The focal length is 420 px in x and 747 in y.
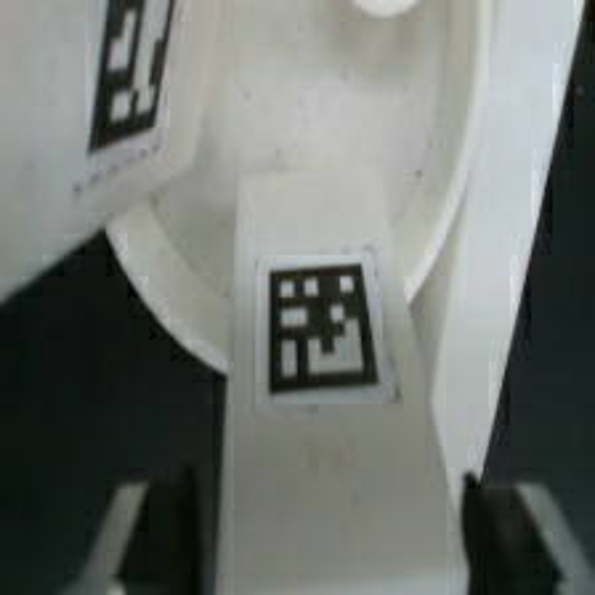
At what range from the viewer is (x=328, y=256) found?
91 millimetres

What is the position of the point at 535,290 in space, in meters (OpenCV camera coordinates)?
(0.084, 0.000, 0.152)

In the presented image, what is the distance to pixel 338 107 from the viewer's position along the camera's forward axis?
5.00 inches

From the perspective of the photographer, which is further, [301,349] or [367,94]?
[367,94]

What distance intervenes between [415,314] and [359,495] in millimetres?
73

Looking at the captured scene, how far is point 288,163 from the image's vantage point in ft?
0.424

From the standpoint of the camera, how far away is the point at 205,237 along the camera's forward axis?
0.131 m

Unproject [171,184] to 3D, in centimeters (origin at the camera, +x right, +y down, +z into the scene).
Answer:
(-4.0, -1.9, 12.8)

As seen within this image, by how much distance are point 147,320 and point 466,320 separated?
0.105m

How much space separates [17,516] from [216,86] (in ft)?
0.414

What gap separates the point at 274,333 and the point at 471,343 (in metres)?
0.067

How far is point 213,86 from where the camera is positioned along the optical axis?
4.90 inches

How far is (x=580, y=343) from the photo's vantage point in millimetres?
158

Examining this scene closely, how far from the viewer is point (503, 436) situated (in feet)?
0.544

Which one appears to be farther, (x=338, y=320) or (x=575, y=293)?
(x=575, y=293)

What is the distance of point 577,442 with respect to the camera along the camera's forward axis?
0.168 metres

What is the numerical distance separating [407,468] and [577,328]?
125 millimetres

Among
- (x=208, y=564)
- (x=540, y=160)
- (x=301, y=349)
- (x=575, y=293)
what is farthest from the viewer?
(x=208, y=564)

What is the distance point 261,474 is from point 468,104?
7.6 centimetres

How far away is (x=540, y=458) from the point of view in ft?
0.555

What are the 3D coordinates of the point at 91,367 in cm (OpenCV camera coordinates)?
(-7.5, 1.5, 15.1)

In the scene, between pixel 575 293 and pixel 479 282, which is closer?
pixel 479 282

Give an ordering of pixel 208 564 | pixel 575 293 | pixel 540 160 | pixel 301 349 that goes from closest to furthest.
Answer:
pixel 301 349 < pixel 540 160 < pixel 575 293 < pixel 208 564
